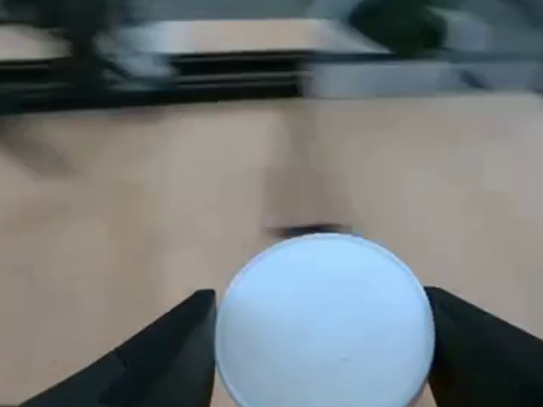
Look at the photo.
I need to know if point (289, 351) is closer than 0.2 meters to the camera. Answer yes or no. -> yes
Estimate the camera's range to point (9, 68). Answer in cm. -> about 53.2 centimeters
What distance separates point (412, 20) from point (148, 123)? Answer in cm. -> about 28.0 centimeters
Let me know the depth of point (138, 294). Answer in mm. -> about 386 millimeters
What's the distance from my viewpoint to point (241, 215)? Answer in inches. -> about 17.8 inches
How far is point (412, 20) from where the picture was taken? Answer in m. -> about 0.431 meters
